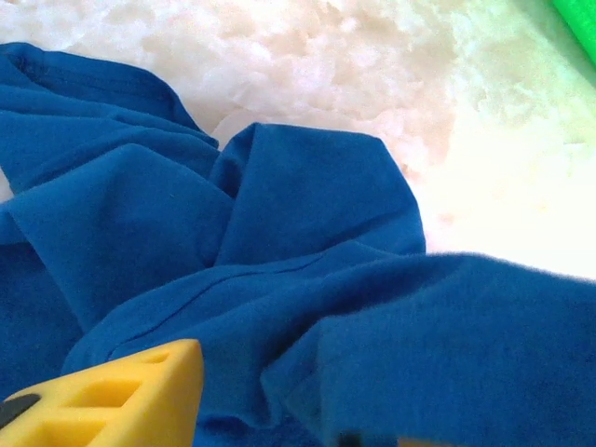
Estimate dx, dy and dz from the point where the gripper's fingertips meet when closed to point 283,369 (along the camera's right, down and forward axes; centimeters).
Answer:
(-0.3, 0.8, 1.4)

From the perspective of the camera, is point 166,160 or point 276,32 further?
point 276,32

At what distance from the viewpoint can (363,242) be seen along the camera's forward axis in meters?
0.20

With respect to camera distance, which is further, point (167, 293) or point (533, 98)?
point (533, 98)

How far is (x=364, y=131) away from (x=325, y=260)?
0.14 metres

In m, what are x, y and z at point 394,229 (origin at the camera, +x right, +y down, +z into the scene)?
(0.059, 0.002, 0.212)

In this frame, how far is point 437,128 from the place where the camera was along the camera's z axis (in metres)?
0.29

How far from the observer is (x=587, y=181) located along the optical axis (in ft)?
0.98

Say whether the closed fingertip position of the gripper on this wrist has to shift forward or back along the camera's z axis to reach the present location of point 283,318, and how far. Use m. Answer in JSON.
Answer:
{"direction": "forward", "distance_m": 0.021}

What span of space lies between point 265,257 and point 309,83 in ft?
0.51

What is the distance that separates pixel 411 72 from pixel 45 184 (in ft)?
0.88

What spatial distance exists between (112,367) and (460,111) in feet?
1.00

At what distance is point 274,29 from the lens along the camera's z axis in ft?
0.93

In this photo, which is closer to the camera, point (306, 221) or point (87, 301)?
point (87, 301)

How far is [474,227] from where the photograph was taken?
27.1 cm

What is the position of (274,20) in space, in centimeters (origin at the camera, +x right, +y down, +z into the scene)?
(-1.4, -16.2, 28.5)

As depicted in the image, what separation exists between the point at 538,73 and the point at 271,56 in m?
0.24

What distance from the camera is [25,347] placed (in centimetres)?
18.0

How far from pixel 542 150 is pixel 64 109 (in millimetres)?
351

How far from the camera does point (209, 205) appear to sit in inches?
7.28

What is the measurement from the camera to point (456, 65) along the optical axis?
30.6 centimetres

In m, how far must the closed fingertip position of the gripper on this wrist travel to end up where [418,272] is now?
0.05

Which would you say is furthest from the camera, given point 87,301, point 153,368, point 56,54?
point 56,54

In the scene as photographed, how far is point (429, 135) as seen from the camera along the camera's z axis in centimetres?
28.4

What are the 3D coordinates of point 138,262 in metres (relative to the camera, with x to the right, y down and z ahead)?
(-0.069, 0.016, 0.164)

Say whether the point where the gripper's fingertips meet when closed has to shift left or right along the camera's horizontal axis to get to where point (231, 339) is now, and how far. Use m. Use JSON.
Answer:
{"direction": "left", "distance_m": 0.019}

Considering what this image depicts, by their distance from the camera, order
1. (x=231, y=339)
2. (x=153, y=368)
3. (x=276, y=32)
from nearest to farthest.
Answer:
(x=153, y=368), (x=231, y=339), (x=276, y=32)
